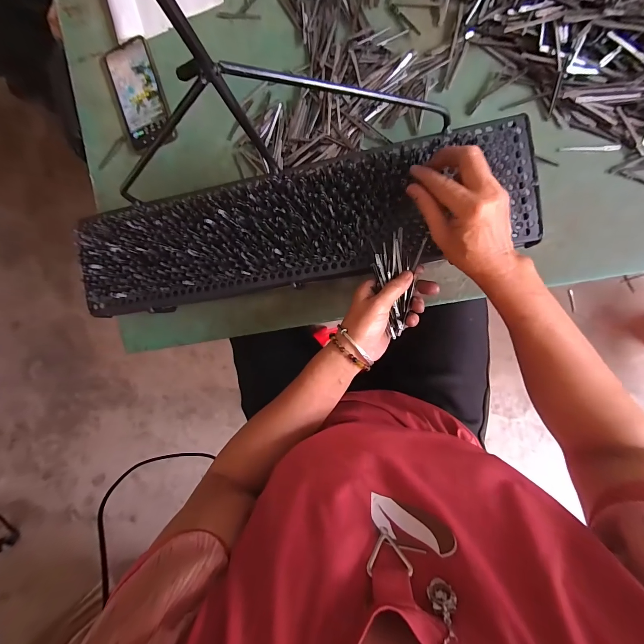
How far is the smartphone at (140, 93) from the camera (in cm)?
46.4
